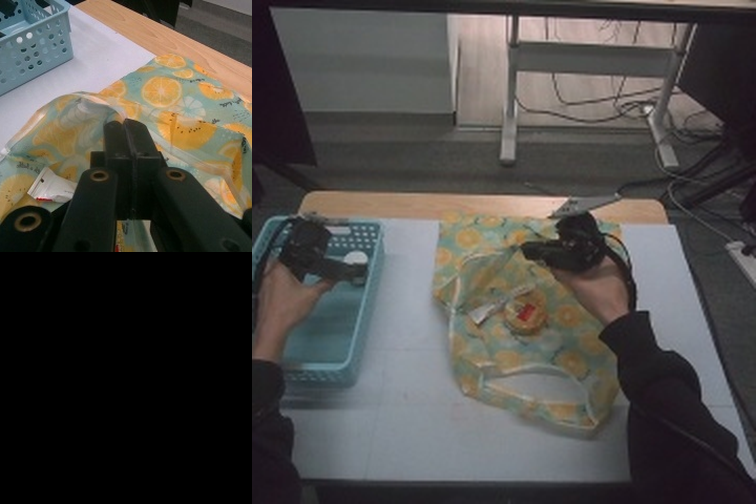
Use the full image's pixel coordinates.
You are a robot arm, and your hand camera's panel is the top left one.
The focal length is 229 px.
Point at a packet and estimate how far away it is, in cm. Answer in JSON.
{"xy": [50, 188], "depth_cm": 22.5}
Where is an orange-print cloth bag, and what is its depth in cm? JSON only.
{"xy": [196, 105], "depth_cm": 28.0}
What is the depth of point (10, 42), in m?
0.298
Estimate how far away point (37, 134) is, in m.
0.196
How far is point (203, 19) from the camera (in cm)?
156.5
